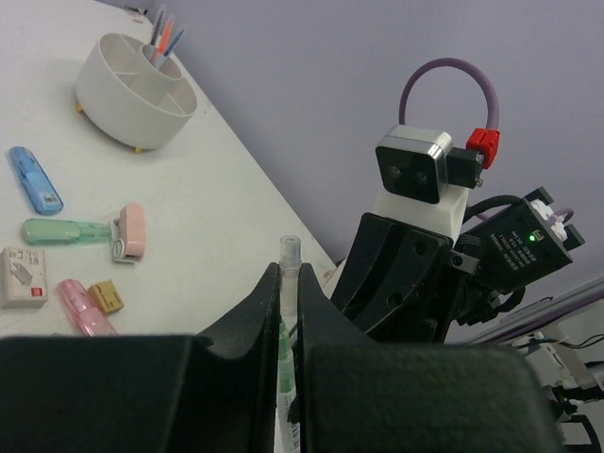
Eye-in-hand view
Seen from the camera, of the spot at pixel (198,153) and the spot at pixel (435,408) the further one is the spot at pixel (198,153).
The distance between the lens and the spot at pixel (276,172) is 841mm.
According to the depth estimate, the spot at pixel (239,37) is 790mm from the camera.
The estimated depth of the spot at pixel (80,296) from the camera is 354mm.
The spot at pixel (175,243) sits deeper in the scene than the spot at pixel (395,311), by 296mm.
